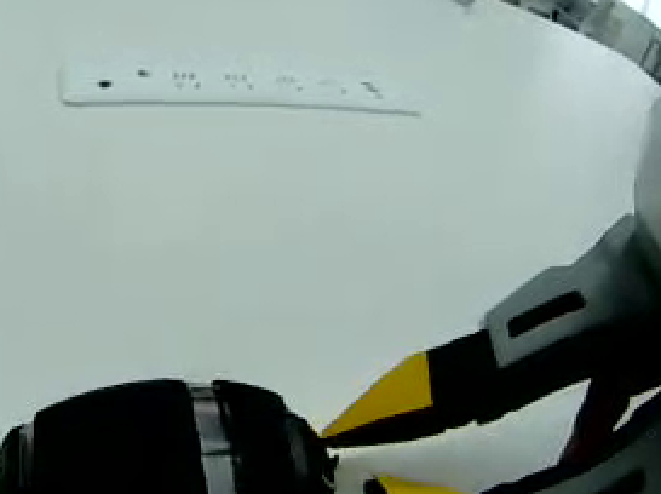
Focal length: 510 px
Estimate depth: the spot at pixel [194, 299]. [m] It's about 0.225 meters away.
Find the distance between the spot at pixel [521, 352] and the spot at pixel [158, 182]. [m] roughly 0.207 meters
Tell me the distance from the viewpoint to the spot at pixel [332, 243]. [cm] Close to 28.4 centimeters.
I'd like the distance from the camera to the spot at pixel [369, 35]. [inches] Depth: 22.2 inches.
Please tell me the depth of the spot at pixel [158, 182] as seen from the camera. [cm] About 27.0 centimeters from the camera.
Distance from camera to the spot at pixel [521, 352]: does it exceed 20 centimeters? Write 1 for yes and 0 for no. 0
